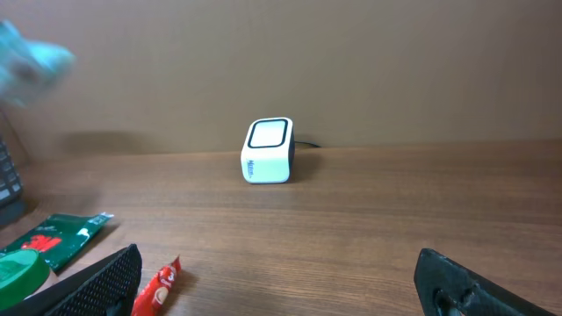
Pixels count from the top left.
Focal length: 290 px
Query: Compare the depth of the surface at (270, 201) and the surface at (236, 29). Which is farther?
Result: surface at (236, 29)
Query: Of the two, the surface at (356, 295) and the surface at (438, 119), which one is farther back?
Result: surface at (438, 119)
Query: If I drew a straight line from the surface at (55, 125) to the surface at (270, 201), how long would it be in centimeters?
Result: 74.0
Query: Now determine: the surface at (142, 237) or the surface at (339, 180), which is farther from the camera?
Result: surface at (339, 180)
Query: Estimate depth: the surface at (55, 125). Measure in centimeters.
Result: 82.1
